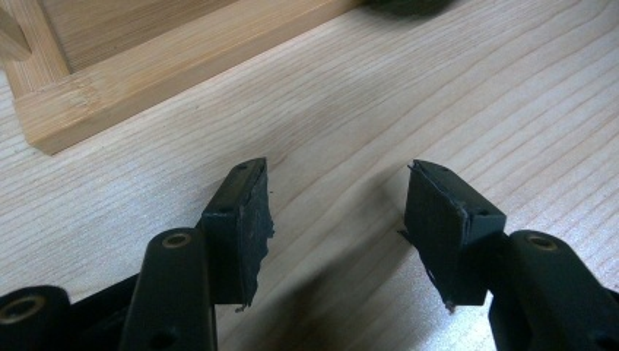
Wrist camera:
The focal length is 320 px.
- What's the straight distance from the point at x=448, y=111 over to the rack seen at x=146, y=73?
- 0.116 m
- What's the straight distance from the point at x=505, y=155 over to the point at x=231, y=237?
- 0.105 m
- What's the straight distance from the point at x=38, y=218 over to the point at x=257, y=31?
- 0.103 m
- What's the straight distance from the point at x=180, y=157 over to the point at x=285, y=70?
- 0.054 m
- Tell me whether the rack seen at x=146, y=73 is closer to the camera than the point at x=231, y=237. Reply YES or NO.
- NO
- Less than 0.06 m between the lens and the point at x=448, y=111? Reply YES or NO.
- NO
- How far away does the point at x=38, y=218 sit from the point where this was shot?
- 0.109 m
- What's the depth to the point at x=285, y=70?
- 0.130 m
